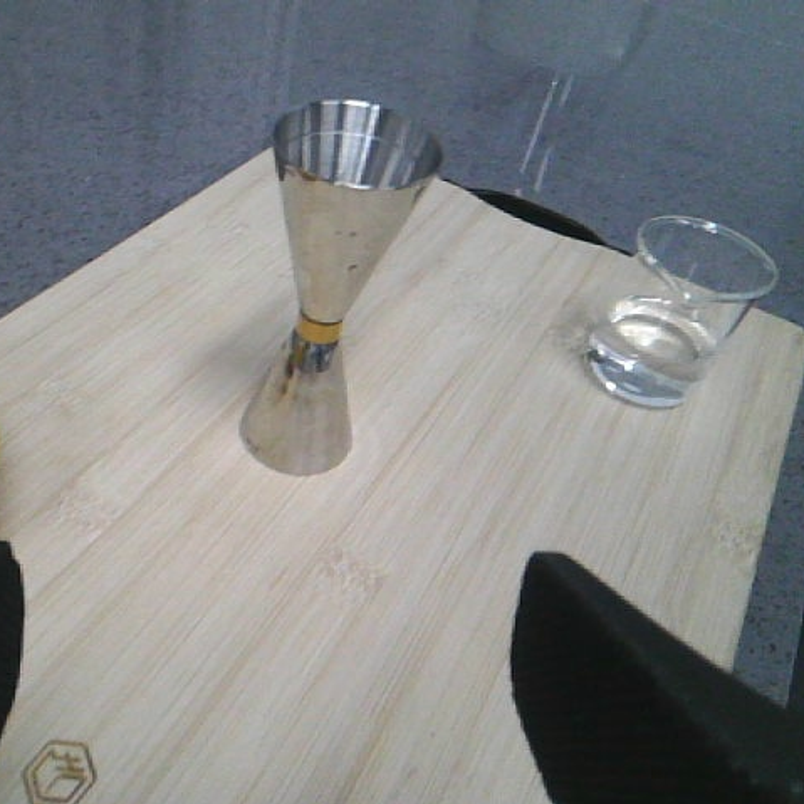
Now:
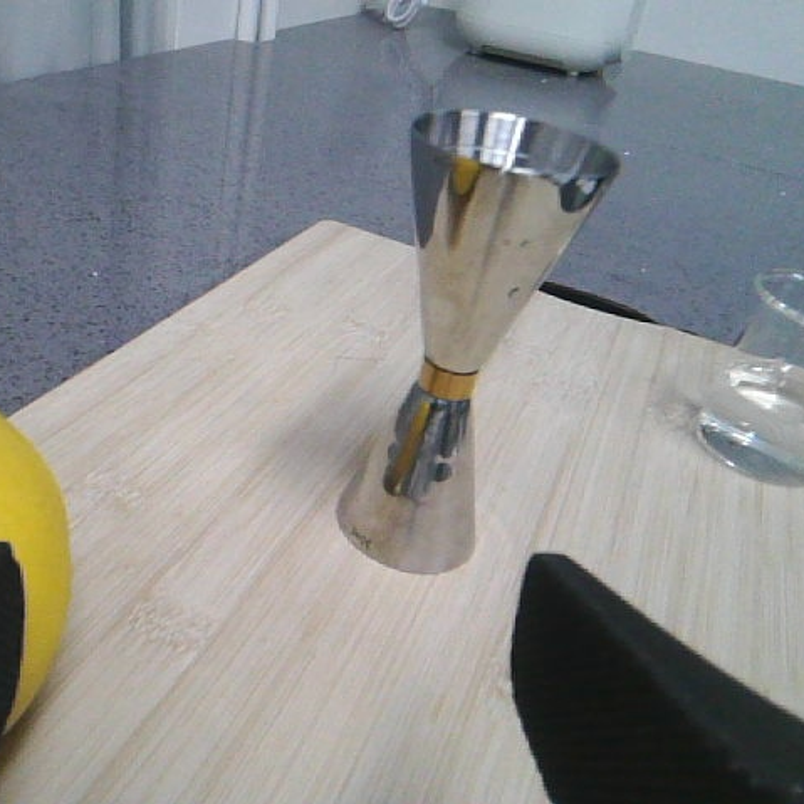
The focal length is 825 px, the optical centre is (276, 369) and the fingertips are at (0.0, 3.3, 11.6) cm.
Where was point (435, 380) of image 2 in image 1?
[305, 327]
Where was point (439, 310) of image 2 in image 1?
[302, 276]
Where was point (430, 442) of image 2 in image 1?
[304, 374]
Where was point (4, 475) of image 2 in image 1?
out of view
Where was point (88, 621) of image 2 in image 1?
[23, 503]
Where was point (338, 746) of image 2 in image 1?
[194, 602]
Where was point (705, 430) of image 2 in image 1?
[591, 355]
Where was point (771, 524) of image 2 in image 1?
[617, 442]
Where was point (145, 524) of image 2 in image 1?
[81, 426]
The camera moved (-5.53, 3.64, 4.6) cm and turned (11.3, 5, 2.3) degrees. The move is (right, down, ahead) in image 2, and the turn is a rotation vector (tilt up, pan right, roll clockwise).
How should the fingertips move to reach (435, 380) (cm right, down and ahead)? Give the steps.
Same point in image 1: (305, 327)
Lens distortion: small
Corrected for the turn = (305, 327) rotated by (-11.3, -5, -2.3) degrees = (234, 491)
Parallax in x = 234 - 435 = -201 px
Pixels from centre = 234 - 276 = -42 px
Depth = (focal length * move right - pixels from centre * move ahead) / parallax = (825 * (-5.53) - (-42) * 4.6) / (-201) = (-4562.25 - (-193.2)) / (-201) = -4369.05 / (-201) = 21.7 cm
Right of the camera = (x - centre x) * depth / focal length = (435 - 276) * 21.7 / 825 = 4.2 cm
Down from the camera = (y - centre y) * depth / focal length = (380 - 369) * 21.7 / 825 = 0.3 cm
Offset = (right, down, depth) - fingertips = (4.2, 0.3, 21.7) - (0.0, 3.3, 11.6) = (4.2, -3.0, 10.1) cm
Would the fingertips close on that exact spot? no
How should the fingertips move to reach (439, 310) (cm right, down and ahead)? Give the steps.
Same point in image 1: (302, 276)
Lens distortion: small
Corrected for the turn = (302, 276) rotated by (-11.3, -5, -2.3) degrees = (229, 440)
Parallax in x = 229 - 439 = -210 px
Pixels from centre = 229 - 276 = -47 px
Depth = (focal length * move right - pixels from centre * move ahead) / parallax = (825 * (-5.53) - (-47) * 4.6) / (-210) = (-4562.25 - (-216.2)) / (-210) = -4346.05 / (-210) = 20.7 cm
Right of the camera = (x - centre x) * depth / focal length = (439 - 276) * 20.7 / 825 = 4.1 cm
Down from the camera = (y - centre y) * depth / focal length = (310 - 369) * 20.7 / 825 = -1.5 cm
Offset = (right, down, depth) - fingertips = (4.1, -1.5, 20.7) - (0.0, 3.3, 11.6) = (4.1, -4.8, 9.1) cm
Would the fingertips close on that exact spot? no
